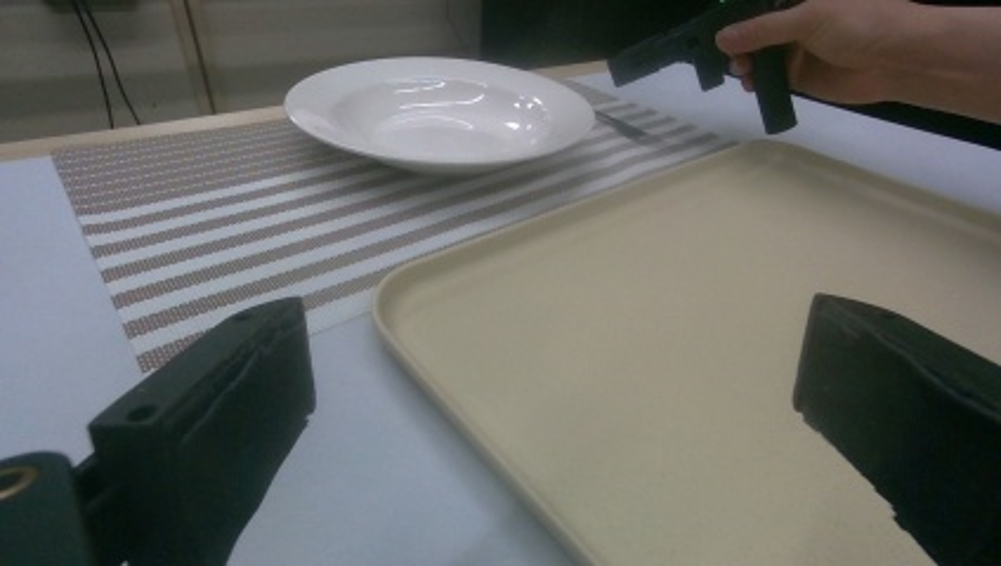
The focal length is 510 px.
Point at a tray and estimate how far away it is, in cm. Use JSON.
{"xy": [596, 331], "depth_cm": 22.8}
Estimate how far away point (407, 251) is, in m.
0.27
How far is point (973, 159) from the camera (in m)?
0.45
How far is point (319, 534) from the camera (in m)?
0.15
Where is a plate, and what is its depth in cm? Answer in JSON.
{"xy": [435, 114], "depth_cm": 41.4}
